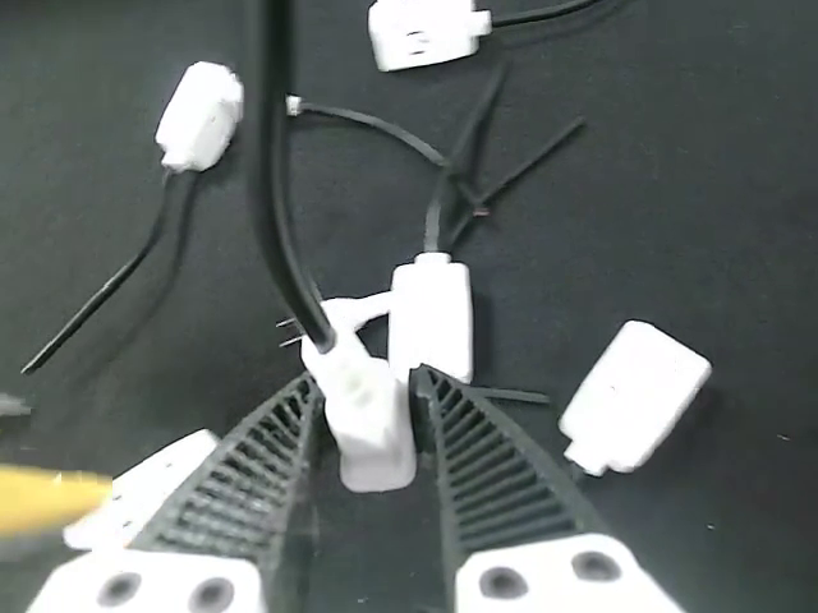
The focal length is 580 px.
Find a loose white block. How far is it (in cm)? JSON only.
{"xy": [635, 395], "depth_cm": 20.5}
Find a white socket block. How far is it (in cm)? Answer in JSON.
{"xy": [431, 321], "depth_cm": 22.9}
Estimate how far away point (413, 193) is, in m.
0.275
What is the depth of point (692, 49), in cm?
27.6
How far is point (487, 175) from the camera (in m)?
0.271
